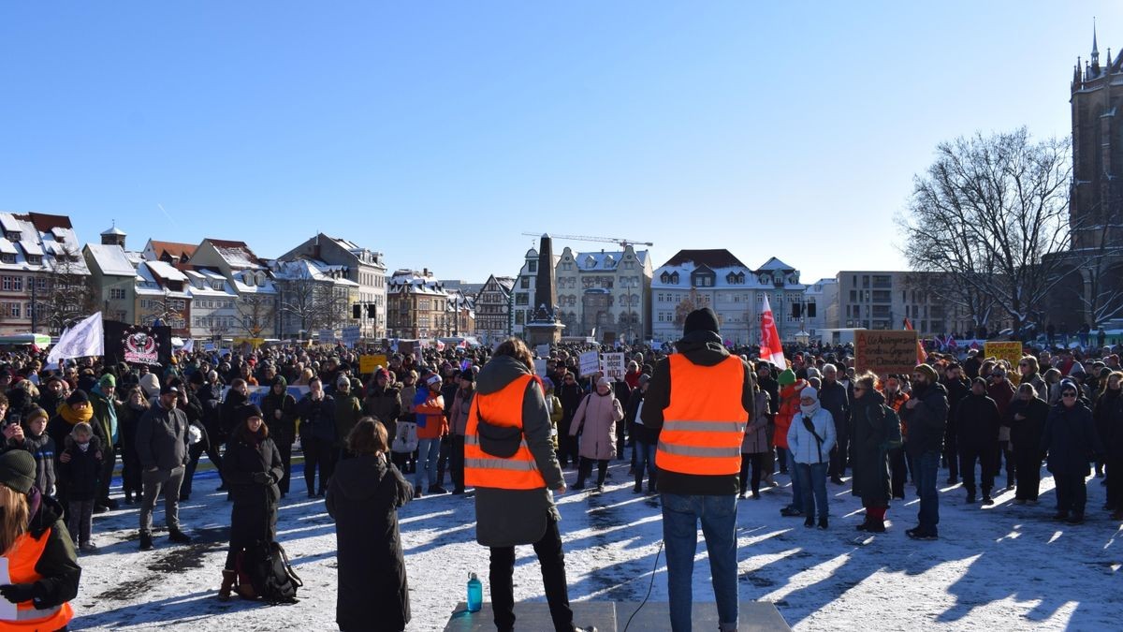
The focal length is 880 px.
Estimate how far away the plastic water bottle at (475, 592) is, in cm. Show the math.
Endpoints: (474, 573), (474, 612)
Actual span ≈ 27.2 cm
Span in pixels = 612 − 573 = 39 px
Distance from the camera = focal length × actual span ÷ span in pixels = 880 × 27.2 ÷ 39 = 613.7 cm
